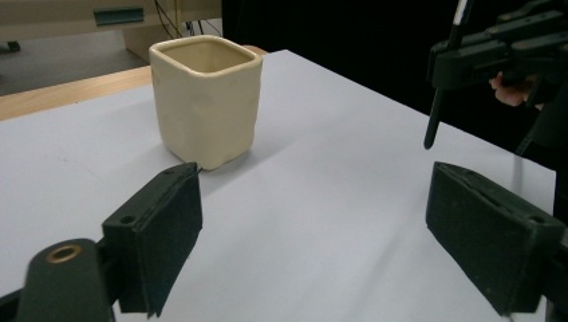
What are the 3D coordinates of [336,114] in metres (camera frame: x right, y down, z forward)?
(0.078, -0.069, 0.434)

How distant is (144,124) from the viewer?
1.123ft

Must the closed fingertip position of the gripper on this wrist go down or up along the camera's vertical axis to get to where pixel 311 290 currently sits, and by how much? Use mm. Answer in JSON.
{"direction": "down", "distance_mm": 90}

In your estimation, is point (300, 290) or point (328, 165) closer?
point (300, 290)

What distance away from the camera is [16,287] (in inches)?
7.47

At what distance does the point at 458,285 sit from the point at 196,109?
26.5 centimetres

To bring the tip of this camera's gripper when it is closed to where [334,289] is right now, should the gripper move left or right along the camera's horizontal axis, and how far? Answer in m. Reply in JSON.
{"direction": "right", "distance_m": 0.029}

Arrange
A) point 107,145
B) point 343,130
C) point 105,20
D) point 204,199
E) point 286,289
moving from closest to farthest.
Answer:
point 286,289 → point 204,199 → point 107,145 → point 343,130 → point 105,20

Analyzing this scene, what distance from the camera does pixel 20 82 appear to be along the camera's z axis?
1405 millimetres

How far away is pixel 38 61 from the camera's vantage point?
1588 millimetres

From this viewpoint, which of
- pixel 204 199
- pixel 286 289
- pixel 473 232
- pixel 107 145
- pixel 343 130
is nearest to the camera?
pixel 473 232

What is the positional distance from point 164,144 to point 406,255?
270 millimetres

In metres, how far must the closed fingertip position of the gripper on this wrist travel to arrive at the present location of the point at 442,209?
0.047

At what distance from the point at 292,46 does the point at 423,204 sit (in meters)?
0.981

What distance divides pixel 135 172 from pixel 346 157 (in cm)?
23.3

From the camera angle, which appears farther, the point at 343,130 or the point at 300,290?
the point at 343,130

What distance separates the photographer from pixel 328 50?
1.022 m

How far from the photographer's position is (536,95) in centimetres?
19.3

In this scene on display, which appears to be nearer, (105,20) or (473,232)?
(473,232)

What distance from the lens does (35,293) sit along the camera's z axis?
0.159 ft

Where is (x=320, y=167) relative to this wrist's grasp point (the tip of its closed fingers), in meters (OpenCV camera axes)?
(0.032, -0.001, 0.221)

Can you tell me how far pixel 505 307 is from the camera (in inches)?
2.58

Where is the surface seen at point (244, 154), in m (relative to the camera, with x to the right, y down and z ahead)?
(-0.045, -0.007, 0.330)

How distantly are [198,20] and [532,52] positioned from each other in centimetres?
166.5

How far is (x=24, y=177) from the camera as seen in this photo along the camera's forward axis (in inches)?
10.11

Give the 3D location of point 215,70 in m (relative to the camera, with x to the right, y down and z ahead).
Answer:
(-0.075, -0.099, 0.316)

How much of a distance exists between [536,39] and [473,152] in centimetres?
25.6
